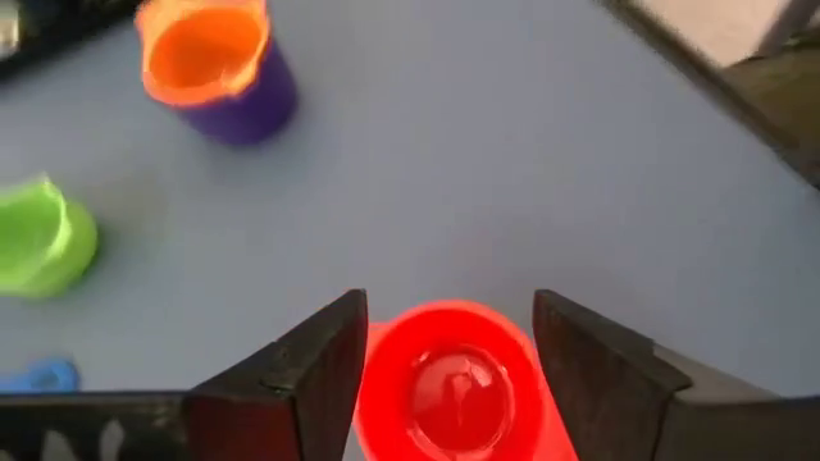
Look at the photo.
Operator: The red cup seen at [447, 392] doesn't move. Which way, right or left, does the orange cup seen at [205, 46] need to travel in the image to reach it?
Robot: right
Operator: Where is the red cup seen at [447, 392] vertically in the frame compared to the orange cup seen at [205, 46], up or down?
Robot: down
